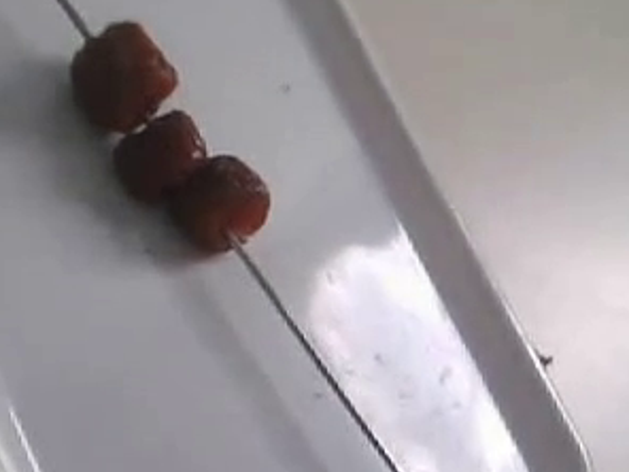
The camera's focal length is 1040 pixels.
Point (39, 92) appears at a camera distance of 28.4 cm.
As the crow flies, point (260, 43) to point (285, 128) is 3.2 cm.
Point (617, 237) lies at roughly 43.5 cm from the camera.
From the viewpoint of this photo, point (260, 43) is 35.0 cm away.
